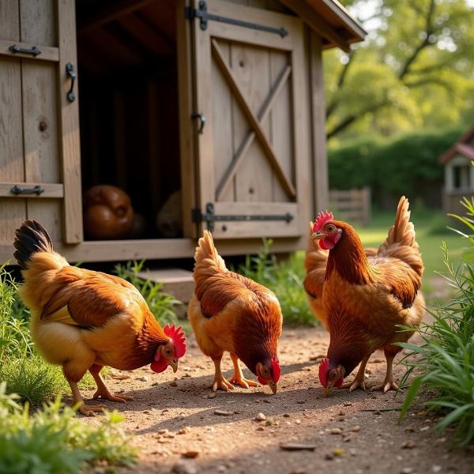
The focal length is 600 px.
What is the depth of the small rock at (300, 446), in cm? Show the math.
Edge pixels: (279, 447), (316, 447)
Real size ≈ 18.1 cm
Apparent size = 316 − 279 = 37 px
Distance from the camera = focal length × real size / apparent size = 600 × 18.1 / 37 = 293.5 cm
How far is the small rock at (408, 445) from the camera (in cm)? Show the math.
Edge pixels: (401, 445), (416, 445)
Real size ≈ 7.2 cm
Apparent size = 416 − 401 = 15 px
Distance from the camera = focal length × real size / apparent size = 600 × 7.2 / 15 = 288.0 cm
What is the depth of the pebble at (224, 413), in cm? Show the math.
Edge pixels: (213, 412), (233, 414)
Real size ≈ 11.8 cm
Apparent size = √((233 − 213)² + (414 − 412)²) = 20 px
Distance from the camera = focal length × real size / apparent size = 600 × 11.8 / 20 = 354.0 cm
